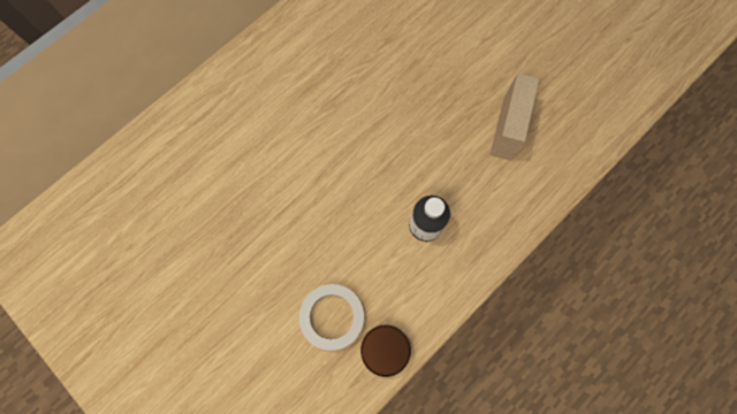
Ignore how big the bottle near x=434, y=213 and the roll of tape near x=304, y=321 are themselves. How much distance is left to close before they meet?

151 mm

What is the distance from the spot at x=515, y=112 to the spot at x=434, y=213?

247 mm

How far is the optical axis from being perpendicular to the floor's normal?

75°

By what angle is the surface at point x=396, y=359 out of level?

0°

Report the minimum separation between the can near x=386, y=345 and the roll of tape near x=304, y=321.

10 mm

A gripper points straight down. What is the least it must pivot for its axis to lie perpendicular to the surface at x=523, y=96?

0°

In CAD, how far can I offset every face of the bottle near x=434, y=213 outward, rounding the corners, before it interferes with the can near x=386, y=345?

161 mm

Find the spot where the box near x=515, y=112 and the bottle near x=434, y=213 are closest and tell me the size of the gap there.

154 mm

